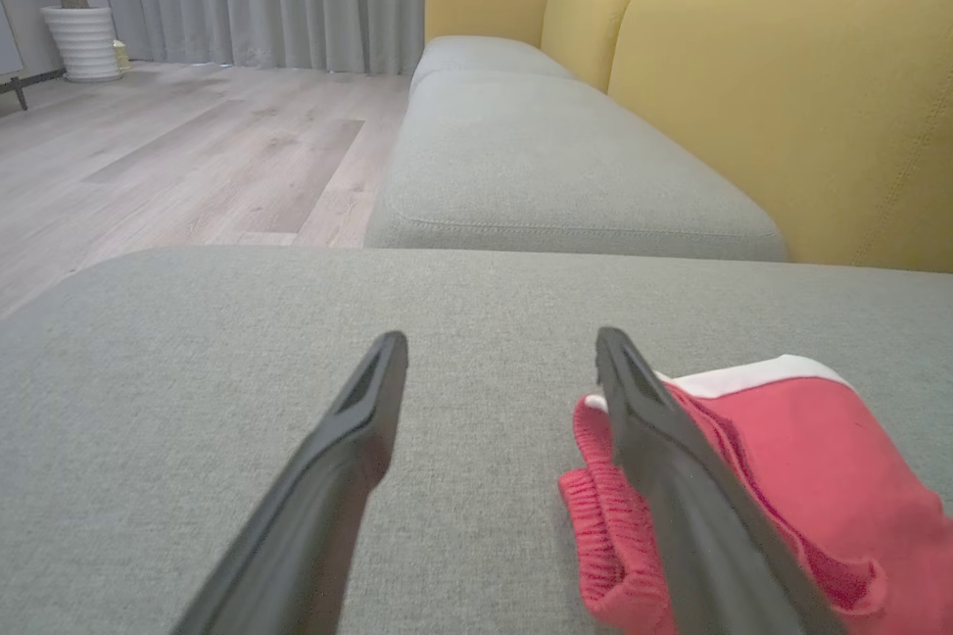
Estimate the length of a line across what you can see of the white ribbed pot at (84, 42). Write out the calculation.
Physical size ~ 28.4 cm
Edge pixels: (57, 47), (113, 37)
Apparent size = sqrt((113 - 57)**2 + (47 - 37)**2) = 57 px
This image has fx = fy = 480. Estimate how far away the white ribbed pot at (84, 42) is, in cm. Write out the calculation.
Depth = focal length * physical size / apparent size = 480 * 28.4 / 57 = 239.2 cm
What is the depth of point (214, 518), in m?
0.19
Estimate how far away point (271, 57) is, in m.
3.30
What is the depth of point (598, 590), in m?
0.16
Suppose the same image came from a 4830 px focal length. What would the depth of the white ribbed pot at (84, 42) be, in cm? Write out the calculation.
Depth = focal length * physical size / apparent size = 4830 * 28.4 / 57 = 2406.5 cm
